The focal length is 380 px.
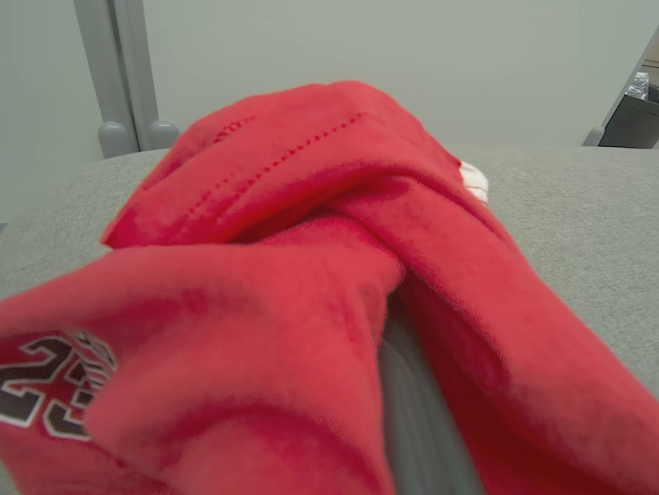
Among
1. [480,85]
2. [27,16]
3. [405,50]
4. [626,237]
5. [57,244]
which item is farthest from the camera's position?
[480,85]

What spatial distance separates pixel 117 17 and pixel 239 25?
0.150 meters

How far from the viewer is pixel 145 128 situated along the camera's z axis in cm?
56.0

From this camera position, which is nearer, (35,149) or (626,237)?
(626,237)

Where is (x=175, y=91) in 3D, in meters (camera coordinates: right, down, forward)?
(-0.220, -0.223, 0.542)

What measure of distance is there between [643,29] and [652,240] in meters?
0.755

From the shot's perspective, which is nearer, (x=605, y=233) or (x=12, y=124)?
(x=605, y=233)

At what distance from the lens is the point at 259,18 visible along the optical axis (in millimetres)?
510

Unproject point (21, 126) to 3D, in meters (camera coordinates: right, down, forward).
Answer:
(-0.419, -0.164, 0.512)

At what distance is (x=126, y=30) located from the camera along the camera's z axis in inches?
18.78

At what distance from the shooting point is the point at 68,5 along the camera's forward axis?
1.454 ft

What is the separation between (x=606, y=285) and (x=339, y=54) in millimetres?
503

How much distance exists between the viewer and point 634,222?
0.275 meters

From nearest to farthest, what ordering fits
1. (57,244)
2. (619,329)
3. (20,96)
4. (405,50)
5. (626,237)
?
(619,329) < (57,244) < (626,237) < (20,96) < (405,50)

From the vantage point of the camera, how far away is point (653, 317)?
202 millimetres

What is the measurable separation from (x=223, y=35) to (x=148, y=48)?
0.099m

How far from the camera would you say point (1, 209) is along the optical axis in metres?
0.575

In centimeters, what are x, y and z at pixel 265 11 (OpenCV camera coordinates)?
(-8.7, -32.1, 50.6)

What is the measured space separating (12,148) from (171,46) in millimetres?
265

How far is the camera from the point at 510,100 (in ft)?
2.394

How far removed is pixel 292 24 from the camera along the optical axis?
20.72 inches

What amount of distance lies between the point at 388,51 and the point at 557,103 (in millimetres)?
429

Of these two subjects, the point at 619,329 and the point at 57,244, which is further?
the point at 57,244
